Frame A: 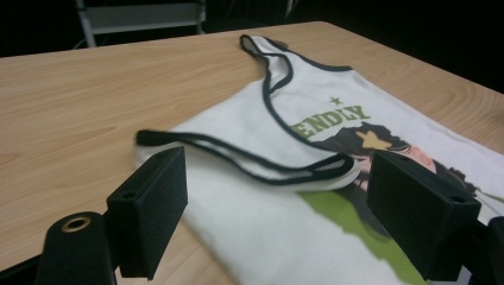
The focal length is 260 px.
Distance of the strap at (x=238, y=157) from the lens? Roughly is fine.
~22 cm

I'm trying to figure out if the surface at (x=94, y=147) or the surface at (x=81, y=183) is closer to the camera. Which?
the surface at (x=81, y=183)

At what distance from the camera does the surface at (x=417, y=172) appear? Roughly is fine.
~8 cm

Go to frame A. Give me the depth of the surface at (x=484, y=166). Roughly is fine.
~27 cm

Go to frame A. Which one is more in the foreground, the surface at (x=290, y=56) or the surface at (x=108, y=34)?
the surface at (x=290, y=56)

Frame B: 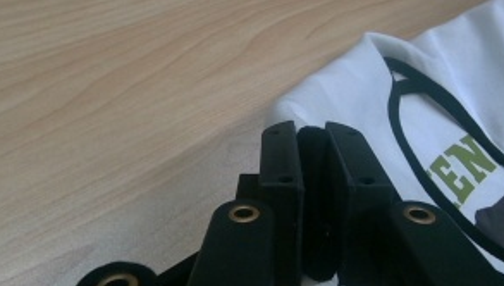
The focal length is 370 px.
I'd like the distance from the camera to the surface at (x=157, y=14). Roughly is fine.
~23 cm

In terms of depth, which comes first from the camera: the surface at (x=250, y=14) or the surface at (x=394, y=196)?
the surface at (x=394, y=196)

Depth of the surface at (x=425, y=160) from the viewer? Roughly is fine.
~19 cm

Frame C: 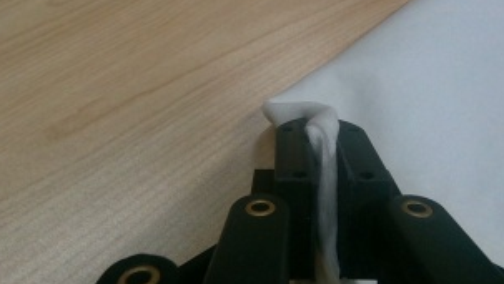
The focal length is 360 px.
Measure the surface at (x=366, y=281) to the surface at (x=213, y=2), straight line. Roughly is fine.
~13 cm

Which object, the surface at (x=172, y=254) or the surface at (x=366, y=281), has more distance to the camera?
the surface at (x=172, y=254)

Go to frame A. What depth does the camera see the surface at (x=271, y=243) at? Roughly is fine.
~17 cm

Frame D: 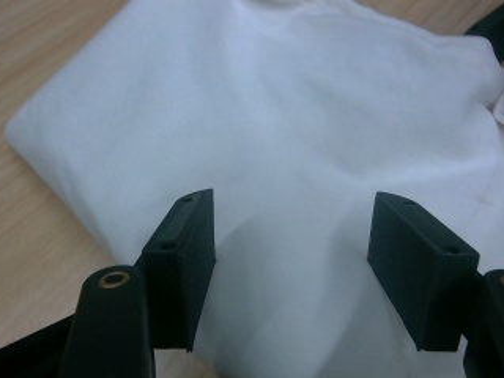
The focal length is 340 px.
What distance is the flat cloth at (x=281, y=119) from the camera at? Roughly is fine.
~15 cm

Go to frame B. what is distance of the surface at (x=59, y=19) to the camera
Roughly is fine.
~21 cm

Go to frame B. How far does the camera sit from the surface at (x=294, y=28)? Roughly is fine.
~25 cm

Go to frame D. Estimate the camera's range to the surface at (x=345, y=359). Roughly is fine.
~9 cm

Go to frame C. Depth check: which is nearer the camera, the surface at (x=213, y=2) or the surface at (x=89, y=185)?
the surface at (x=89, y=185)

